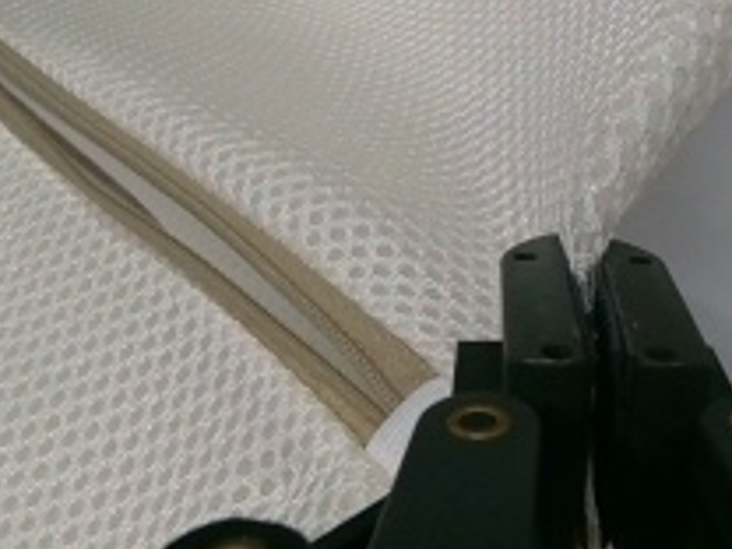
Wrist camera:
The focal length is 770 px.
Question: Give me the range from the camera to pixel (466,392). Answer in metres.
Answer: about 0.076 metres

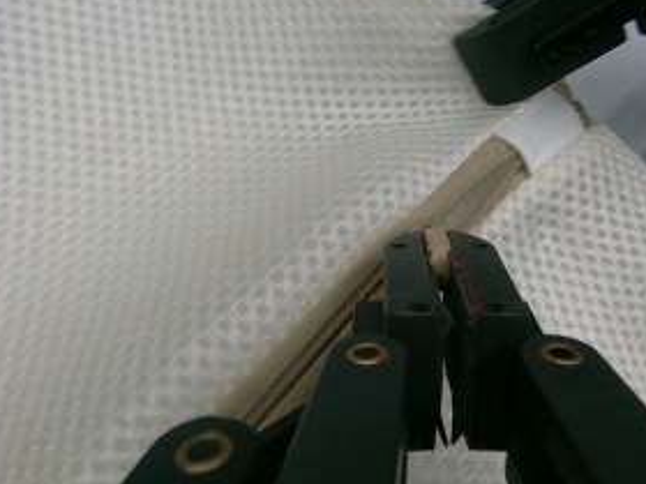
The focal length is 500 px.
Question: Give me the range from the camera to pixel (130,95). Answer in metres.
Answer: about 0.141 metres

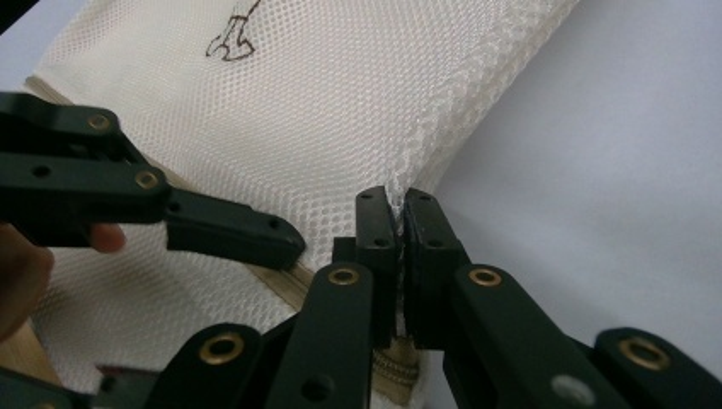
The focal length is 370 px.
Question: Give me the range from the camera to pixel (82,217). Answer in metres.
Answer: about 0.112 metres

